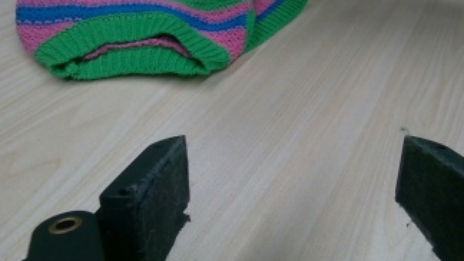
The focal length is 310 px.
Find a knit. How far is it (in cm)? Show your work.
Location: (115, 19)
Opposite edges: (16, 21), (288, 21)
Span in the image = 288 - 16 = 272 px
Real span ≈ 19.2 cm
Distance from the camera = focal length * real span / span in the image = 310 * 19.2 / 272 = 21.9 cm
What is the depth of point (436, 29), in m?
0.280
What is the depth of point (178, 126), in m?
0.184
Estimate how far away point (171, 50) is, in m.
0.207
